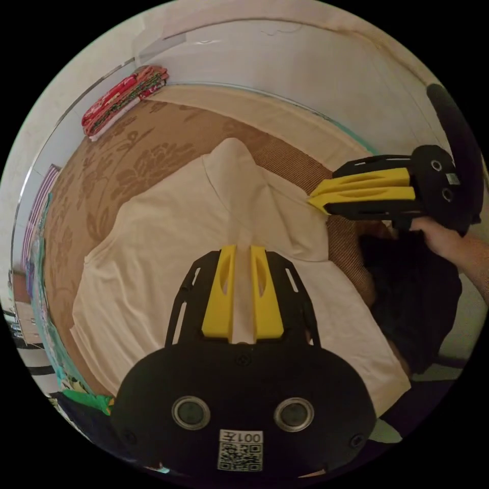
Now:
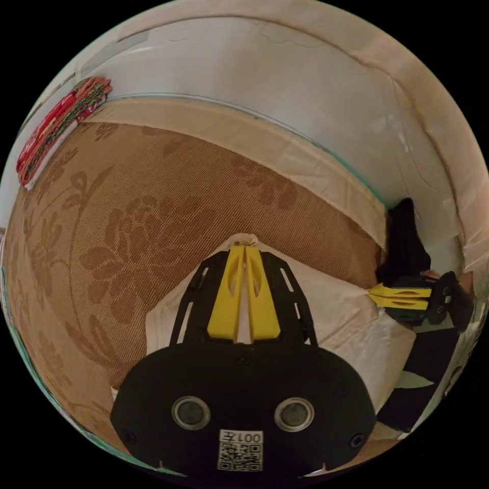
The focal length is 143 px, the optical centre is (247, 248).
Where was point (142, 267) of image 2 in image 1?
[145, 178]
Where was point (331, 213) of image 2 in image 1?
[306, 162]
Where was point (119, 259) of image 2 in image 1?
[137, 175]
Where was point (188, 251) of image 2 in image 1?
[170, 170]
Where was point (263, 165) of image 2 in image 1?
[249, 125]
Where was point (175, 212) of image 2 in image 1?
[175, 150]
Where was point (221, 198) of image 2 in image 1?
[205, 143]
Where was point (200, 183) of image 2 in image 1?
[197, 135]
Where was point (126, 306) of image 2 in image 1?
[126, 199]
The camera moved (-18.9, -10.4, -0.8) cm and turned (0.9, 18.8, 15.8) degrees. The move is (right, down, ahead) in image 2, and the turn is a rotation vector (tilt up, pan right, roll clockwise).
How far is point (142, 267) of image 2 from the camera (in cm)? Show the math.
Same point in image 1: (145, 178)
Lens distortion: too large to triangulate
Depth ≈ 17.1 cm
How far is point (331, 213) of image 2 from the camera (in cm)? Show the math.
Same point in image 1: (306, 162)
Lens distortion: too large to triangulate
Depth ≈ 26.2 cm
